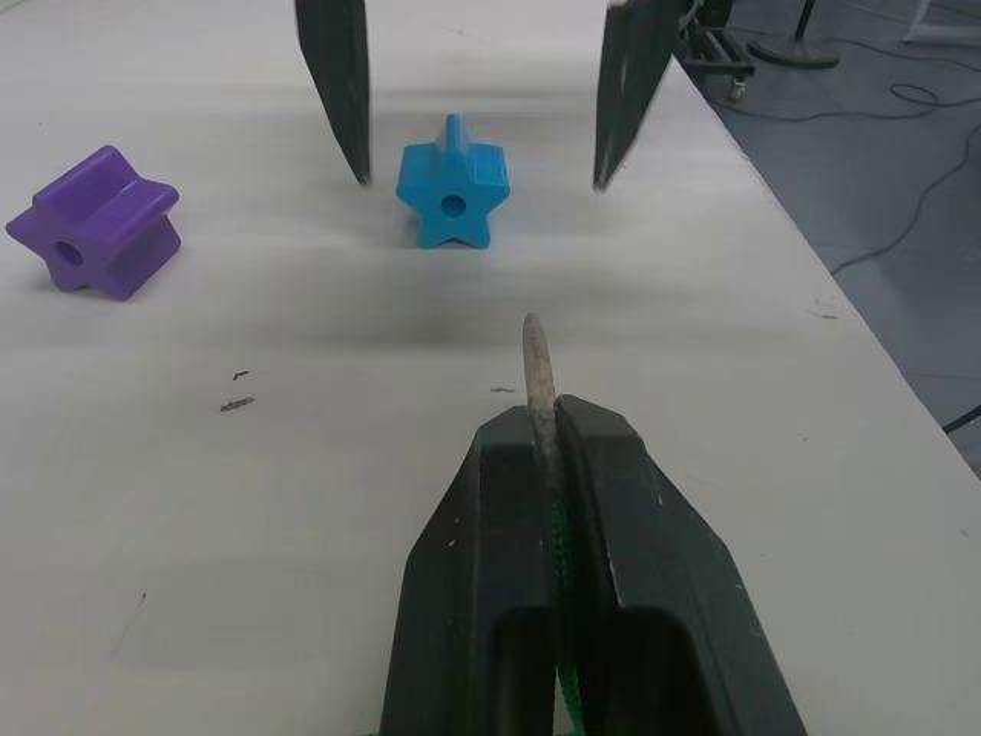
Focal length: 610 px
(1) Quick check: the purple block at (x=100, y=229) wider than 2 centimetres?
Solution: yep
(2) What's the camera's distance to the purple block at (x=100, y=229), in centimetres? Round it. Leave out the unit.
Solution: 16
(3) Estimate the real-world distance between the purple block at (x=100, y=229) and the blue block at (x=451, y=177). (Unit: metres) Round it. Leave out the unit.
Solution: 0.10
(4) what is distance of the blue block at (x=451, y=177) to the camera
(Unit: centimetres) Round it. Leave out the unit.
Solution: 17
